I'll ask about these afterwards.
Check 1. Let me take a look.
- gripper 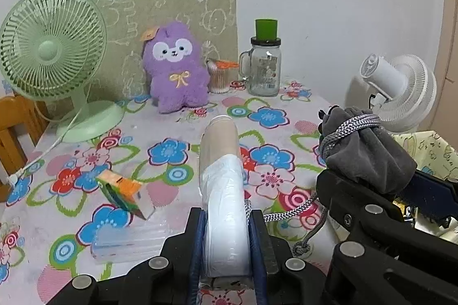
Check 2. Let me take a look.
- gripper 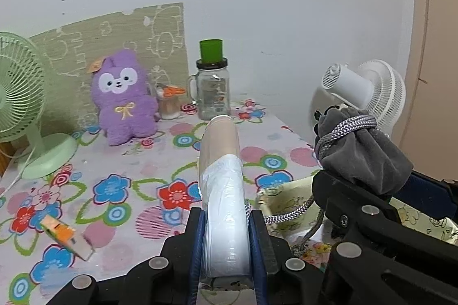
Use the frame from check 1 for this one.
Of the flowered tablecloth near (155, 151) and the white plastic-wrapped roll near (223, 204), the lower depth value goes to the white plastic-wrapped roll.
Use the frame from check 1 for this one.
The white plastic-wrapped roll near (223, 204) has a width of 2.0cm.
